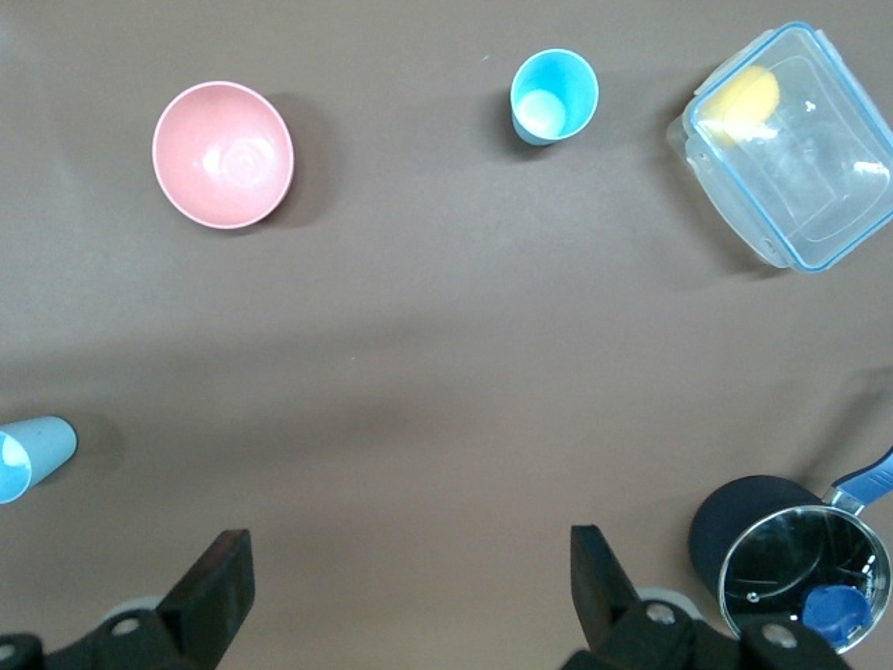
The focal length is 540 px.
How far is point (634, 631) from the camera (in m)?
0.099
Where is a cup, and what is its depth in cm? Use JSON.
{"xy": [556, 84], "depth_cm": 52.8}
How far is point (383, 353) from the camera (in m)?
0.590
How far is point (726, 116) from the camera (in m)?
0.492
